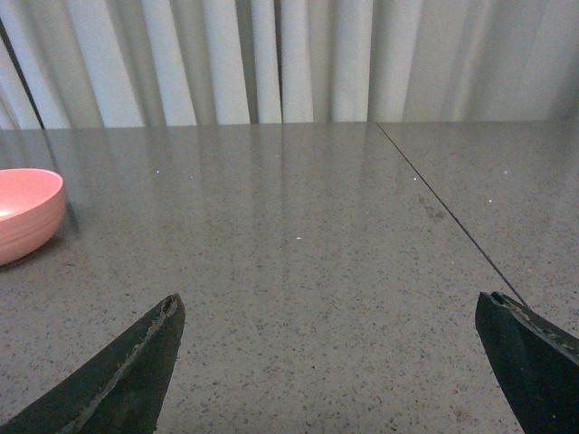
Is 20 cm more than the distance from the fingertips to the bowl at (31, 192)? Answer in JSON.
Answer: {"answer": false}
